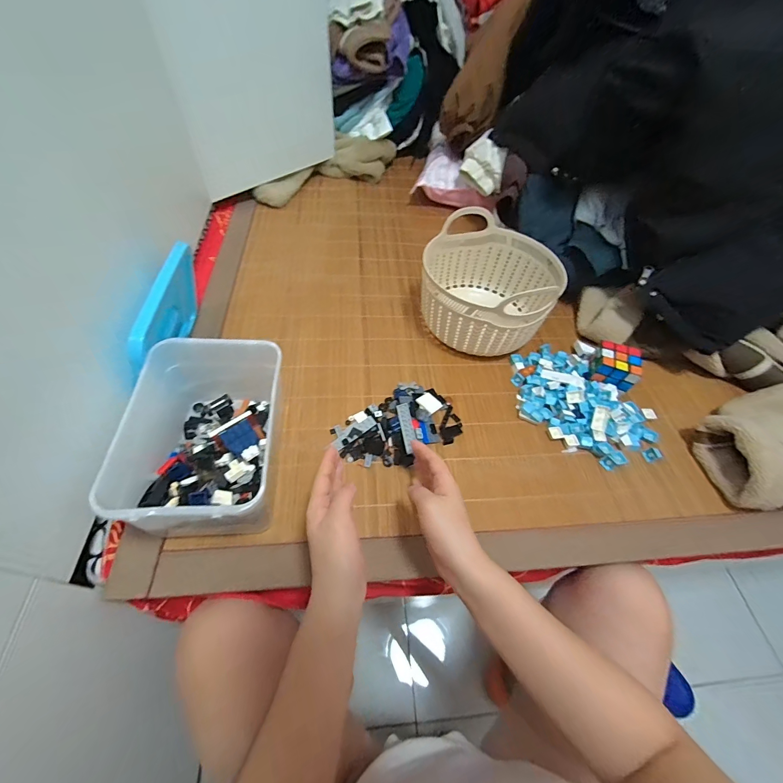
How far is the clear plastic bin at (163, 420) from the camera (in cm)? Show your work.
Endpoints: (185, 338), (185, 536)
Actual size ≈ 23.4 cm
Size in pixels = 536 - 338 = 198 px
Focal length ≈ 360 px
Distance from the camera = focal length * actual size / size in pixels = 360 * 23.4 / 198 = 42.5 cm
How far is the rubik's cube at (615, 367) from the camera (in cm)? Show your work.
Endpoints: (592, 356), (641, 375)
Actual size ≈ 8.4 cm
Size in pixels = sqrt((641 - 592)^2 + (375 - 356)^2) = 53 px
Distance from the camera = focal length * actual size / size in pixels = 360 * 8.4 / 53 = 57.1 cm
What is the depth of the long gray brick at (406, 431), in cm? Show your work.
Endpoints: (401, 403), (412, 453)
Actual size ≈ 7.3 cm
Size in pixels = sqrt((412 - 401)^2 + (453 - 403)^2) = 51 px
Distance from the camera = focal length * actual size / size in pixels = 360 * 7.3 / 51 = 51.5 cm
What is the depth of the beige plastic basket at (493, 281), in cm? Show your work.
Endpoints: (423, 250), (541, 326)
Actual size ≈ 24.1 cm
Size in pixels = sqrt((541 - 423)^2 + (326 - 250)^2) = 140 px
Distance from the camera = focal length * actual size / size in pixels = 360 * 24.1 / 140 = 62.0 cm
